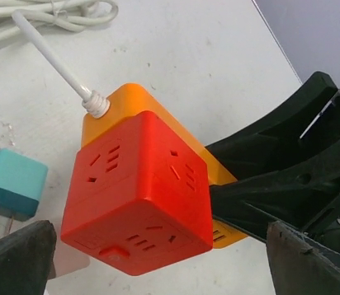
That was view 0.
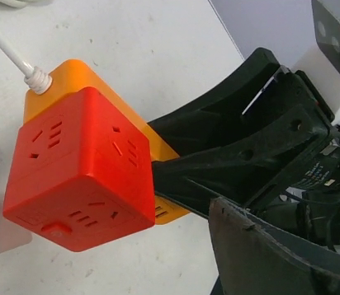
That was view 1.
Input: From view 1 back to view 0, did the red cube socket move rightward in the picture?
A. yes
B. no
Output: A
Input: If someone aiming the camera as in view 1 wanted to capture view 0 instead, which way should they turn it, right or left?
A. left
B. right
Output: A
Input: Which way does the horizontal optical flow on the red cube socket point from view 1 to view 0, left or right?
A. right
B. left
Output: A
